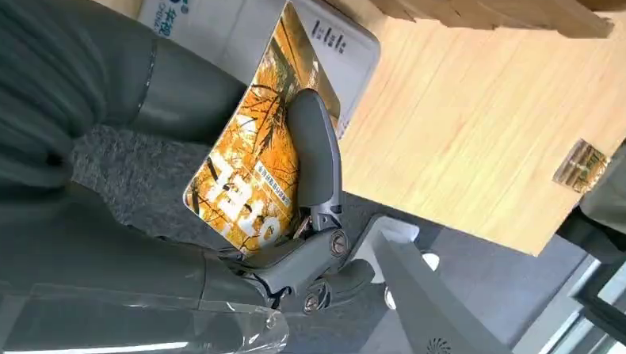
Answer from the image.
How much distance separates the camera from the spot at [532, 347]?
Around 280.4 cm.

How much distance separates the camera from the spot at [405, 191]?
Around 31.4 cm.

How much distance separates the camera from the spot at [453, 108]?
Around 29.4 cm.

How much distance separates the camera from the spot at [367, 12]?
Around 22.3 cm.

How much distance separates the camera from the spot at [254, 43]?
Around 17.5 cm.

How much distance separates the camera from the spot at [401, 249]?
Around 139.1 cm.

